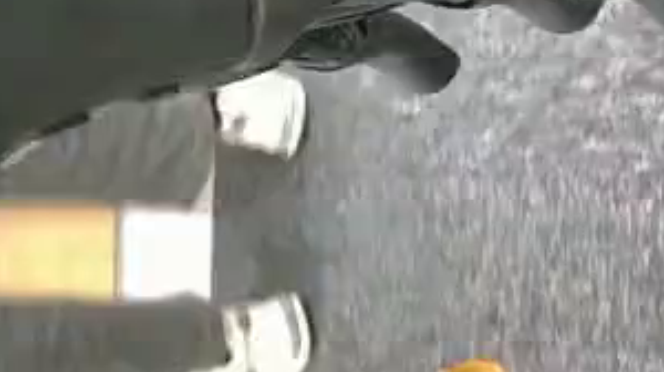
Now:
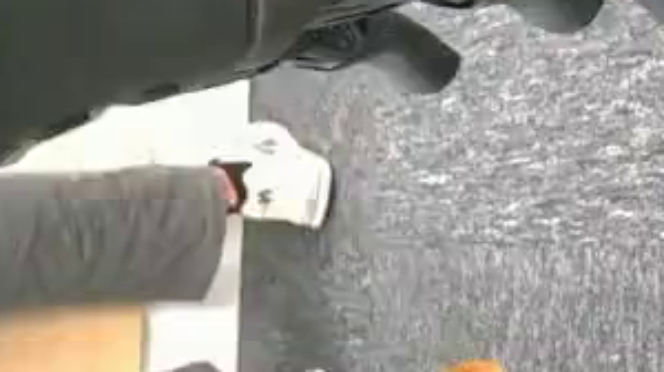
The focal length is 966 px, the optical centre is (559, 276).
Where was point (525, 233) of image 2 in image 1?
[499, 163]
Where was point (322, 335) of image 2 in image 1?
[297, 261]
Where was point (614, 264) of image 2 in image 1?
[587, 196]
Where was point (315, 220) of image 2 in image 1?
[290, 146]
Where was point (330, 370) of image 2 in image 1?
[305, 296]
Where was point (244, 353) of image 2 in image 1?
[219, 275]
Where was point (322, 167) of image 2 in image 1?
[296, 92]
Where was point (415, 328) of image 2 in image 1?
[389, 257]
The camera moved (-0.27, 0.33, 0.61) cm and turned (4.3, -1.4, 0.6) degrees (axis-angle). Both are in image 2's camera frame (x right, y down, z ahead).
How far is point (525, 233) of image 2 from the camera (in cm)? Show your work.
In image 1: (499, 163)
Lens distortion: small
Corrected for the turn = (499, 163) rotated by (-4.3, 1.4, -0.6) degrees = (522, 237)
Disparity in y = 237 − 233 = 4 px, too small to triangulate
Depth by eye ≈ 85.5 cm
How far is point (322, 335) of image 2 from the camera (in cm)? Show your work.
In image 1: (297, 261)
Lens distortion: small
Corrected for the turn = (297, 261) rotated by (-4.3, 1.4, -0.6) degrees = (322, 336)
Disparity in y = 336 − 335 = 1 px, too small to triangulate
Depth by eye ≈ 111.3 cm
